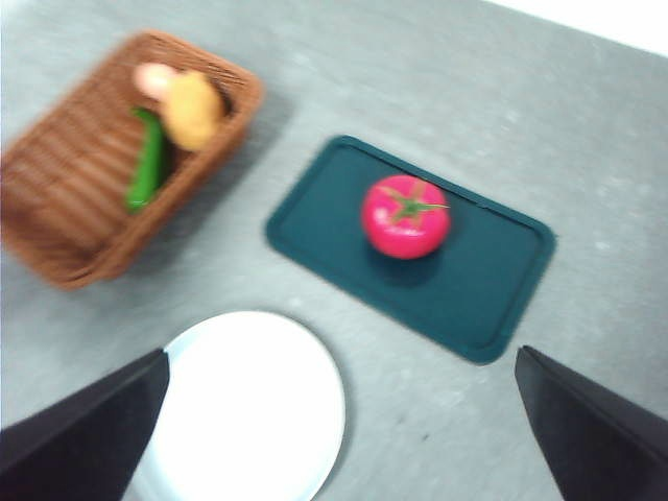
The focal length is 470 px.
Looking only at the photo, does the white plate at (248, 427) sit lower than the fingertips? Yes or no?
Yes.
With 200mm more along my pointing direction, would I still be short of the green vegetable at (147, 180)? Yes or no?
yes
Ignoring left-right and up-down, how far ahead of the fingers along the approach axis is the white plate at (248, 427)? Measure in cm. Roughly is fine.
Around 23cm forward.
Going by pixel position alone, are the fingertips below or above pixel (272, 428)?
In the image, the fingertips are above pixel (272, 428).
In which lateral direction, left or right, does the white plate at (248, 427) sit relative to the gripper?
The white plate at (248, 427)? left.
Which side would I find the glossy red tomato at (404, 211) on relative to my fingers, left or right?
Right, I think.
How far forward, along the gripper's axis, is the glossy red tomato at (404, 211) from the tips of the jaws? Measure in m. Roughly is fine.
0.30m more.
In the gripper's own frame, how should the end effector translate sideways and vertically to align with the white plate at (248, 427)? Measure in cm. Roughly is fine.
Go 8cm left and 22cm down.
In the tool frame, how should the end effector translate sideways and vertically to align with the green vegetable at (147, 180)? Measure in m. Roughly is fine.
Shift 0.20m left and 0.04m down.
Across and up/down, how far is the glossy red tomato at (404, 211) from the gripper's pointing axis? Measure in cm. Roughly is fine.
Move 6cm right and 5cm down.
